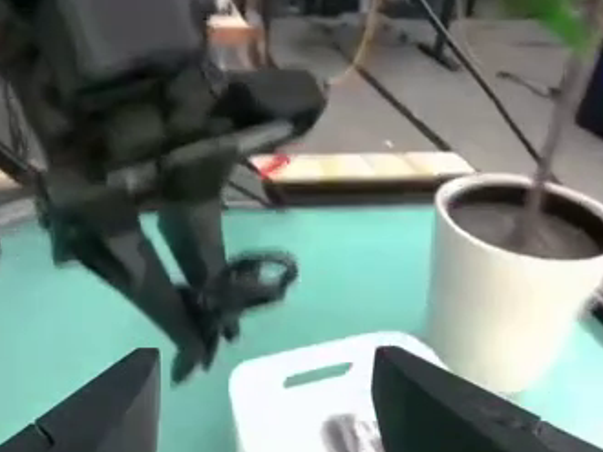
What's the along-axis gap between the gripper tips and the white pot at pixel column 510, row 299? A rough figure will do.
approx. 11 inches
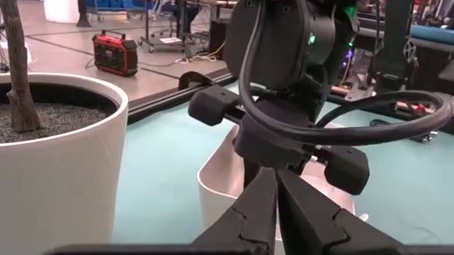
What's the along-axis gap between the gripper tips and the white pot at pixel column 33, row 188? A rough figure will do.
approx. 2 inches
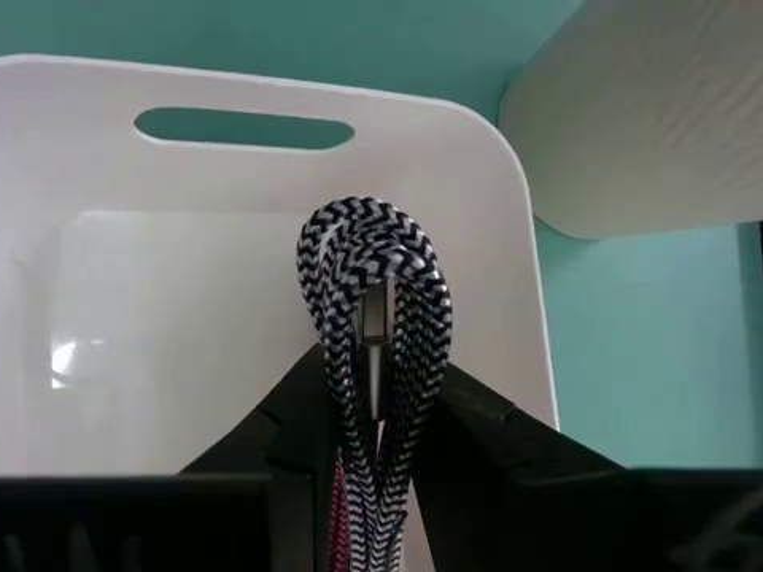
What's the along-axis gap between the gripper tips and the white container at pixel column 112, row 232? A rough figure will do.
approx. 3 inches
